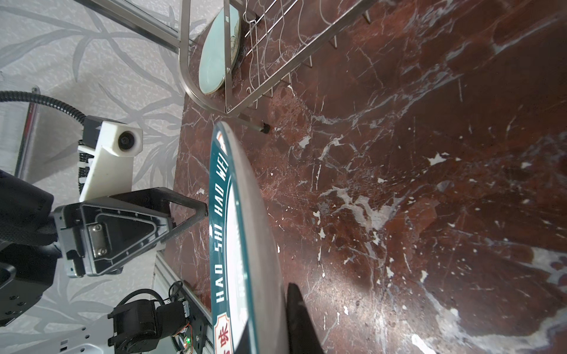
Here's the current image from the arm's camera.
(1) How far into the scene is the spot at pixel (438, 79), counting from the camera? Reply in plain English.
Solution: Depth: 18.8 centimeters.
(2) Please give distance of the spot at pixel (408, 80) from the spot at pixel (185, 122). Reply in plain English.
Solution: Estimated: 64.1 centimeters.
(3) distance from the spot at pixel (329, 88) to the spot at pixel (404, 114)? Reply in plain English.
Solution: It's about 10.5 centimeters.
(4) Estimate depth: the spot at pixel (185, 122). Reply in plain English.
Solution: 66.6 centimeters from the camera.
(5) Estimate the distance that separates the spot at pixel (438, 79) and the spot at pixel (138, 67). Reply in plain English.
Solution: Looks like 81.9 centimeters.
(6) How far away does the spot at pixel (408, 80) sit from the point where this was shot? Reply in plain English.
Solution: Somewhere near 20.7 centimeters.
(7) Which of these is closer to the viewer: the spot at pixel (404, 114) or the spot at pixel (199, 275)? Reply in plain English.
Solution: The spot at pixel (404, 114) sits closer.
